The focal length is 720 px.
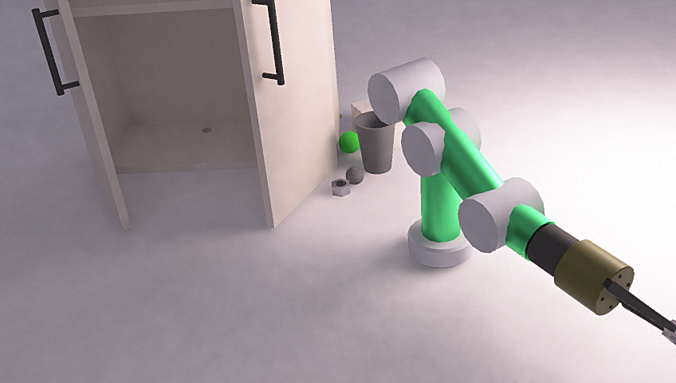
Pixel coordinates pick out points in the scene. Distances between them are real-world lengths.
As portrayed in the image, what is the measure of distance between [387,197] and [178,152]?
17.46 inches

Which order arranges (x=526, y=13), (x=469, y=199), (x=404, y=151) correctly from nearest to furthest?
(x=469, y=199)
(x=404, y=151)
(x=526, y=13)

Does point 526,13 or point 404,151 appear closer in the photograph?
point 404,151

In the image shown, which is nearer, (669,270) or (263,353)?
(263,353)

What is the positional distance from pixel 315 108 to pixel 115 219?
40.1 centimetres

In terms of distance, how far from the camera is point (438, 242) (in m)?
1.08

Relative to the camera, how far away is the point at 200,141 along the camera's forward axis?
1462mm

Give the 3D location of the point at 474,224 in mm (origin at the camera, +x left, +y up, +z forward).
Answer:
(-179, -43, 945)

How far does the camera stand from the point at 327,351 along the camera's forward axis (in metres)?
0.96

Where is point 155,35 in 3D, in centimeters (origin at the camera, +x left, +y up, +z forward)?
(36.3, 31.0, 143.9)

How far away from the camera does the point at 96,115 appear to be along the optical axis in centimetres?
111.9

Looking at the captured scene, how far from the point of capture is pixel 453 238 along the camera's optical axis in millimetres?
1083

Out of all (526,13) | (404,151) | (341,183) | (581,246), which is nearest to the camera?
(581,246)

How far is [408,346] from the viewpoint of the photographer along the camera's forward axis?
0.95 m

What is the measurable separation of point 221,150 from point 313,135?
0.824ft

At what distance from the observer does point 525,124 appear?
1.45m

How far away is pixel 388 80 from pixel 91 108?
46.3cm

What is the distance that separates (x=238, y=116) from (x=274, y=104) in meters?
0.41

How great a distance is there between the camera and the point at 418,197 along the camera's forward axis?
4.115 feet

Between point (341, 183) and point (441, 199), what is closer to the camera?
point (441, 199)

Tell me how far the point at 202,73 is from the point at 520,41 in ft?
2.73

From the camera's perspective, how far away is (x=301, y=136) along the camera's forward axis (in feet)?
4.01

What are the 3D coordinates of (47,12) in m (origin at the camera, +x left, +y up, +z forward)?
(0.420, 0.259, 1.045)
